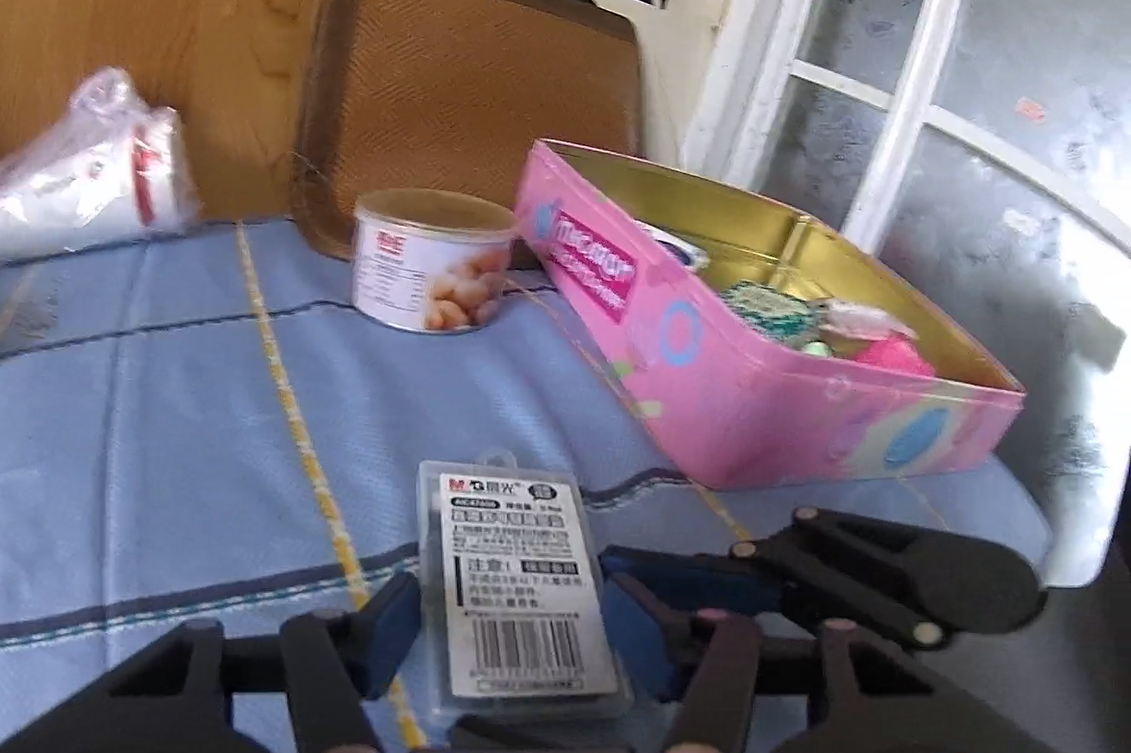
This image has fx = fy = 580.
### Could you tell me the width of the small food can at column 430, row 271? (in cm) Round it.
8 centimetres.

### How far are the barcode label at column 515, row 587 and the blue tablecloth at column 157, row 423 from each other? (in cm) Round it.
15 centimetres.

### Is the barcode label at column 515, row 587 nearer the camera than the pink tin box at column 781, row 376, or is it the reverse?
The barcode label.

